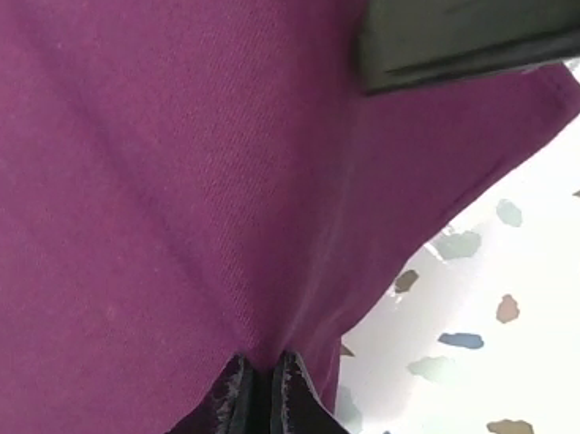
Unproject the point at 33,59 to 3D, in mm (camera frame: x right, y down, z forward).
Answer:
(-63, -39, 154)

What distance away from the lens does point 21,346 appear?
17.2 centimetres

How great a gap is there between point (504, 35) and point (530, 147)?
0.106m

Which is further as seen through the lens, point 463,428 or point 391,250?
point 463,428

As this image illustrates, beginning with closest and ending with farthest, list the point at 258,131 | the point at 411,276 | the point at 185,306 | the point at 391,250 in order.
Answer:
the point at 258,131 < the point at 185,306 < the point at 391,250 < the point at 411,276

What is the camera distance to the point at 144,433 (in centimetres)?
17.2

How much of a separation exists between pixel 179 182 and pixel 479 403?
0.152 meters

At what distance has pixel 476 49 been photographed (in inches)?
4.32

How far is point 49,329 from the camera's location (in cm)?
17.0

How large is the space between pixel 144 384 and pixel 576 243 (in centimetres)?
15.1

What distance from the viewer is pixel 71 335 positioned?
17.0 cm

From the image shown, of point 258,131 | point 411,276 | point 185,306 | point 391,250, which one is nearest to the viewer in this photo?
point 258,131

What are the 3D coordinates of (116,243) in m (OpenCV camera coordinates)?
(-0.045, 0.007, 0.161)

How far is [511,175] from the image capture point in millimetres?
209

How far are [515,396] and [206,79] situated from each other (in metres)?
0.168

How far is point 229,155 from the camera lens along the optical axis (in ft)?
0.447

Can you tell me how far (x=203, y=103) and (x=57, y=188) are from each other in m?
0.051

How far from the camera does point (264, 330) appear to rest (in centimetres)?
12.9

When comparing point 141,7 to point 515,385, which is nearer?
point 141,7

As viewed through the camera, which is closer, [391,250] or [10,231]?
[10,231]

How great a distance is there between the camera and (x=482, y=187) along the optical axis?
204 millimetres

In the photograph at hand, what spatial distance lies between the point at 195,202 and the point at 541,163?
0.413 feet

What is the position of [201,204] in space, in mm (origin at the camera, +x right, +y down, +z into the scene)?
(-20, -3, 139)
